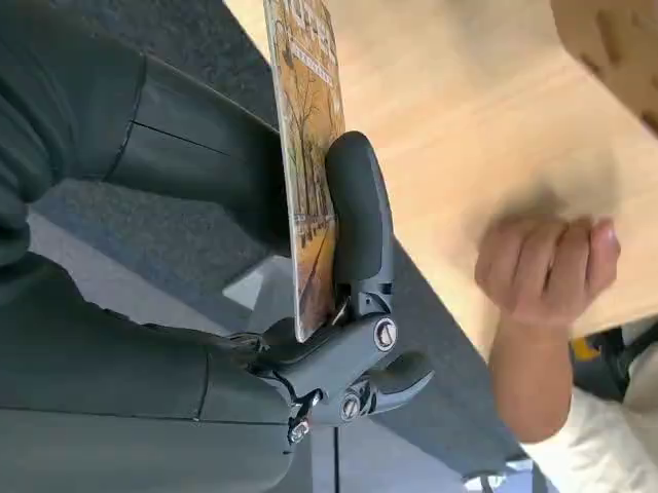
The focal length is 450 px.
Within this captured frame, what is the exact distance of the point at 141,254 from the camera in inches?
57.13

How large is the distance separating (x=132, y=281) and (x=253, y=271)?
0.432 metres

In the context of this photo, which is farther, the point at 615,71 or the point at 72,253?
the point at 72,253

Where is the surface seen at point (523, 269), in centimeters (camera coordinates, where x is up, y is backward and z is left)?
(-1.7, -32.3, -14.3)

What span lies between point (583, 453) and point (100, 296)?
1530mm

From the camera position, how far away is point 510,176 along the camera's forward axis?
33.5 centimetres

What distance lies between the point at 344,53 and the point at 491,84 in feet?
0.319

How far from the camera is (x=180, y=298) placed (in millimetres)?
1630

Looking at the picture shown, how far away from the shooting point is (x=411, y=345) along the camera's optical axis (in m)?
1.959

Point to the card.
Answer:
(305, 123)

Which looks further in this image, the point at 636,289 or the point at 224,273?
the point at 224,273

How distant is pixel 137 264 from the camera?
1488mm

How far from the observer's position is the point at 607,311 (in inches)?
18.66

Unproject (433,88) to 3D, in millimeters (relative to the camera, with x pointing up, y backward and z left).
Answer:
(101, -282, -67)

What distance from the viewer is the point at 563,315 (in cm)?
32.5

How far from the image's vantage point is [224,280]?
1.573 metres

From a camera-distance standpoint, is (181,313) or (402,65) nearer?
(402,65)

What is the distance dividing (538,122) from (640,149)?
0.295 ft
